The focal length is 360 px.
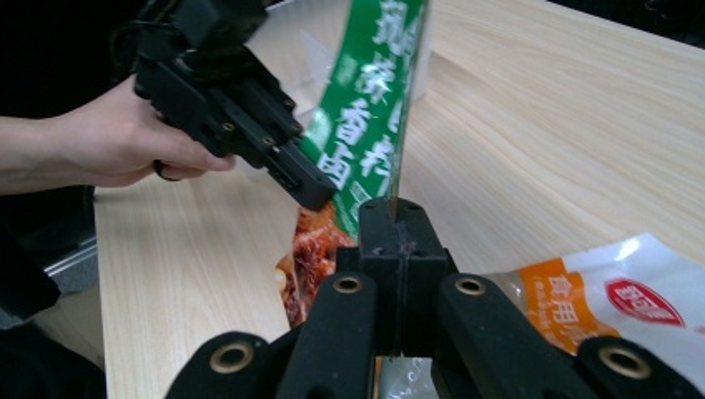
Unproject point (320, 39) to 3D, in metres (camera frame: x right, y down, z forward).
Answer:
(-0.038, -0.190, 0.427)

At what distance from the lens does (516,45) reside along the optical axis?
424mm

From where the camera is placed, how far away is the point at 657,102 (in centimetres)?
32.3

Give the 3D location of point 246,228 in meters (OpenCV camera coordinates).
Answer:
(-0.092, 0.026, 0.316)

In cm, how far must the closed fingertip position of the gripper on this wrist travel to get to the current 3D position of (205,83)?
14.5

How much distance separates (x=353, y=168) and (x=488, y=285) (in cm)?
12.5

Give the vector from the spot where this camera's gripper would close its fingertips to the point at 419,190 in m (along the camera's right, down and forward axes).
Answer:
(0.049, -0.014, 0.196)

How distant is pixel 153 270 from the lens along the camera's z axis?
304 mm

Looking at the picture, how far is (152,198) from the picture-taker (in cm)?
36.4

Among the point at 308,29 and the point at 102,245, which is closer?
the point at 102,245

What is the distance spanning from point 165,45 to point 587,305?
0.28 meters

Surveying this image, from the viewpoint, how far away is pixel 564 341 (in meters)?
0.19

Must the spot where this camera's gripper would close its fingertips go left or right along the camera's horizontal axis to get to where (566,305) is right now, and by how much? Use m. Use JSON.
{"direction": "right", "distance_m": 0.113}

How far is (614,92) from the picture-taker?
342mm

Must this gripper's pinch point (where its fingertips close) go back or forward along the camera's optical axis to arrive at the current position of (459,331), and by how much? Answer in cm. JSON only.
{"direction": "back", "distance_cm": 5.1}

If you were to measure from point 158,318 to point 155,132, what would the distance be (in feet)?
0.47

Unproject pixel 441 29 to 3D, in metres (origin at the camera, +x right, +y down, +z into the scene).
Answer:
(0.120, -0.228, 0.481)

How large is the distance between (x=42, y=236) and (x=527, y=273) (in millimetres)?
1431

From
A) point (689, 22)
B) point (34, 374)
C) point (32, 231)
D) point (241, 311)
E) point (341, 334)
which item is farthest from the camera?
point (689, 22)

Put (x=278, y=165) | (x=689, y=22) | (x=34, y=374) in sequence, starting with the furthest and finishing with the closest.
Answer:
(x=689, y=22)
(x=34, y=374)
(x=278, y=165)

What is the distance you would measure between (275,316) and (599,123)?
32.0cm

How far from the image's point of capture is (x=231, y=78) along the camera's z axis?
0.22m

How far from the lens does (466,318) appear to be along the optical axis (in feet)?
0.20

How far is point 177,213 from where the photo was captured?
1.128 feet

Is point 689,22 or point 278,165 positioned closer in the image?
point 278,165

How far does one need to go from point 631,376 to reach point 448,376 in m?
0.03

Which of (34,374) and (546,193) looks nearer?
(546,193)
